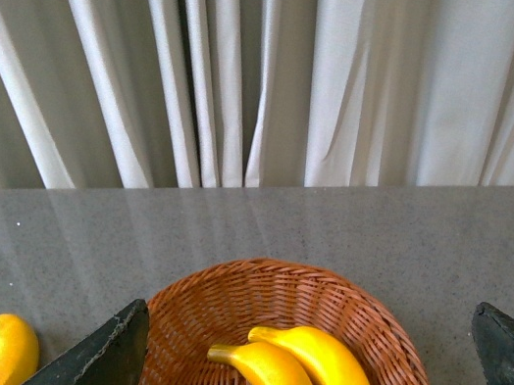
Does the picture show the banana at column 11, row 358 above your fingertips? No.
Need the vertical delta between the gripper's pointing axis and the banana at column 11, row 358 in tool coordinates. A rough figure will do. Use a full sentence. Viewed through the wrist-mounted camera, the banana at column 11, row 358 is displaced vertically from the gripper's boresight by 19 cm down.
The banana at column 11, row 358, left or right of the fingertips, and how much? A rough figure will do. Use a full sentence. The lateral move that lines the hand up with the banana at column 11, row 358 is 23 cm to the left.
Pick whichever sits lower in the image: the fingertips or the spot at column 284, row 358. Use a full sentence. The spot at column 284, row 358 is lower in the image.
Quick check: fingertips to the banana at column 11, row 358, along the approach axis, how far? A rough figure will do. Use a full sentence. Ignoring sideways offset, the banana at column 11, row 358 is ahead of the fingertips along the tool axis by 15 cm.
